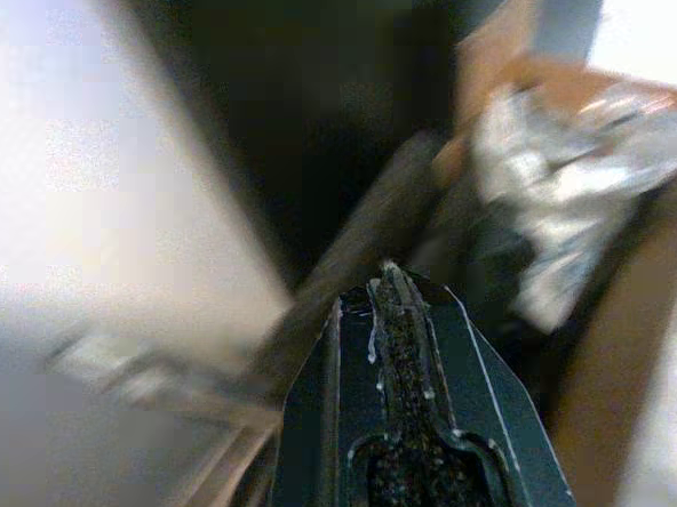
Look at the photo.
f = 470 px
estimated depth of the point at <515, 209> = 454 mm
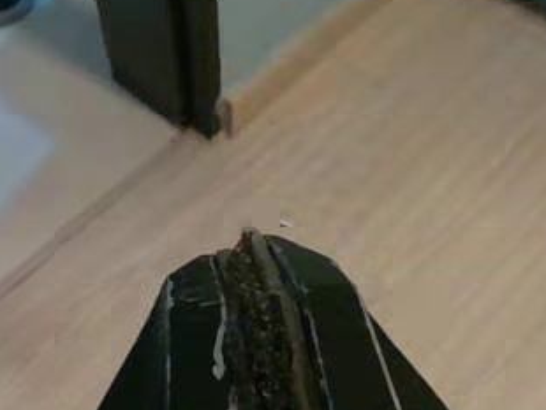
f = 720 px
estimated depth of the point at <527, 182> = 904 mm
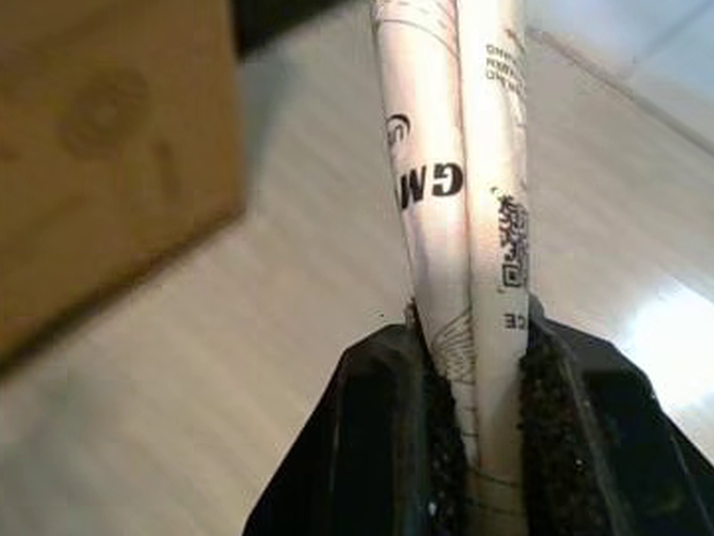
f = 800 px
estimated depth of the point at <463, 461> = 76 mm
